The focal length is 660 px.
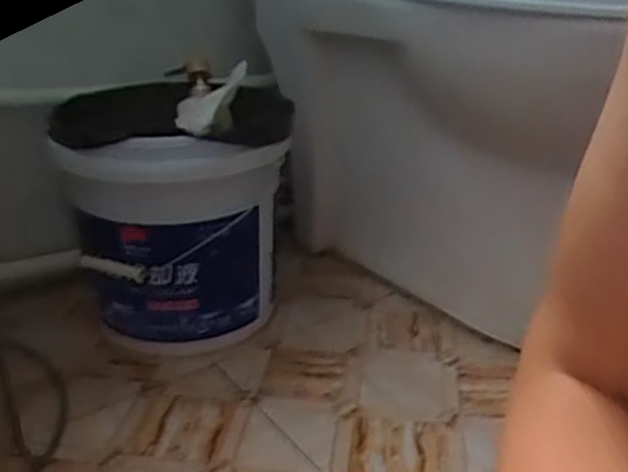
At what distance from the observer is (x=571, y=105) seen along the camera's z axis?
75.6 cm

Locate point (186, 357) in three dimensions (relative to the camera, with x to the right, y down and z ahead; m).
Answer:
(-0.147, 0.139, 0.751)

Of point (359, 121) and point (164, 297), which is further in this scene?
point (359, 121)

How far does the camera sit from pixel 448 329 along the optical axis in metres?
0.80

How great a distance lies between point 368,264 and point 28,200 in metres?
0.43

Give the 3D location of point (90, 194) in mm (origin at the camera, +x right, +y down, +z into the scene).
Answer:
(-223, -41, 656)

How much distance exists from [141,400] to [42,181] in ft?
0.80

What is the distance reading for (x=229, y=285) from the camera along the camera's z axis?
2.401 ft

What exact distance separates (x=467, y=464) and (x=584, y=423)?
1.201ft

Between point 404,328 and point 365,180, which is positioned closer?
point 404,328

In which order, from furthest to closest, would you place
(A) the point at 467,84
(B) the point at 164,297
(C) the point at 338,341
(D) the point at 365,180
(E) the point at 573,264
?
(D) the point at 365,180 → (C) the point at 338,341 → (B) the point at 164,297 → (A) the point at 467,84 → (E) the point at 573,264

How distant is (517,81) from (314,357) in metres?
0.37

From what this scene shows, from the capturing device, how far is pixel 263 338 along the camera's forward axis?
772mm

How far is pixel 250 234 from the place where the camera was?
0.71 meters

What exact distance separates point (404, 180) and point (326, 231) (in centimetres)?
14.8

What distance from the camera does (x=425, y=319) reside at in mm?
825

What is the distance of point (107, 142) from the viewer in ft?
2.07

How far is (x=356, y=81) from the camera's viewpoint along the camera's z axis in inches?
28.86

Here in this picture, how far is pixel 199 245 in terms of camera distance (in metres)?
0.69

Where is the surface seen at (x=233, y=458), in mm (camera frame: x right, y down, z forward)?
(-74, 206, 607)

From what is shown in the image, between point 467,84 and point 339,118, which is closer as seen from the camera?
point 467,84

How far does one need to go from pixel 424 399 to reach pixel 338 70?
36.1 cm

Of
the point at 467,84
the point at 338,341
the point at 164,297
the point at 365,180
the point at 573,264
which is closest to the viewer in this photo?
the point at 573,264
